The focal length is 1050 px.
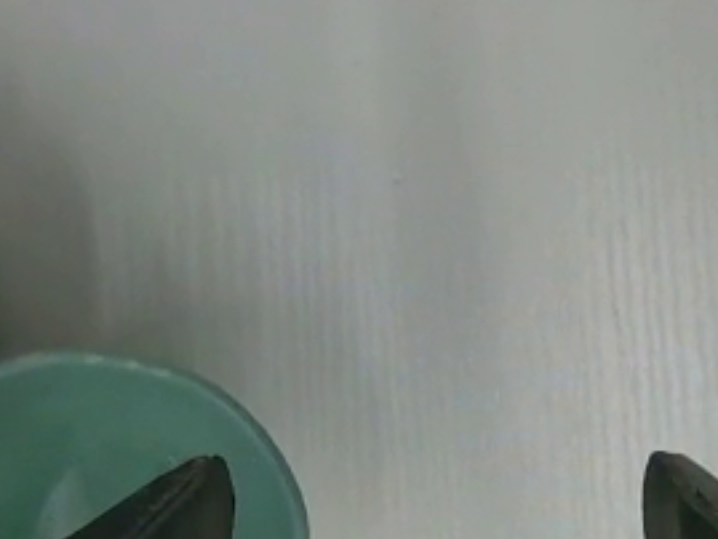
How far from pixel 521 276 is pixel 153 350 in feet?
0.310

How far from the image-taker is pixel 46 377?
20.4cm

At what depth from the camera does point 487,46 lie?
0.873 feet

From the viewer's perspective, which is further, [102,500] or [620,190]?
[620,190]

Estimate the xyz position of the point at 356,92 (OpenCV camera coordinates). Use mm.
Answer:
(0, -43, 262)

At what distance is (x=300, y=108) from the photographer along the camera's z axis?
10.25 inches

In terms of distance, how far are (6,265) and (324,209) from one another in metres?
0.076

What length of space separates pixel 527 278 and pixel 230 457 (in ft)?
0.315

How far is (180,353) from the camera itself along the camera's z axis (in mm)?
258

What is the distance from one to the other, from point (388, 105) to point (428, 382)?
70mm

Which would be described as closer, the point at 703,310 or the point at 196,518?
the point at 196,518

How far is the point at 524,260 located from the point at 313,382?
0.063 meters

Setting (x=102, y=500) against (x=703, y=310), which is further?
(x=703, y=310)

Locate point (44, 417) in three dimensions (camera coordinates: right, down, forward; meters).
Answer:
(-0.066, 0.031, 0.222)

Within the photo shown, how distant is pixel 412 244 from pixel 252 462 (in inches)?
3.18

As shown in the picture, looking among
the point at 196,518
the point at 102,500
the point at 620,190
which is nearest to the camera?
the point at 196,518

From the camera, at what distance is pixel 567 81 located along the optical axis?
26.9cm

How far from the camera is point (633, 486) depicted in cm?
27.4

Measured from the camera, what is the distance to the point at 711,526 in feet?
0.361

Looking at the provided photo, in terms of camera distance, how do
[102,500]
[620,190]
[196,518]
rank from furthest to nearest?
1. [620,190]
2. [102,500]
3. [196,518]

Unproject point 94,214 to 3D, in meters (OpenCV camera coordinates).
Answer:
(-0.063, -0.013, 0.255)

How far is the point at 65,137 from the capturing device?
0.253m

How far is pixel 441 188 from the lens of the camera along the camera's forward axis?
265mm
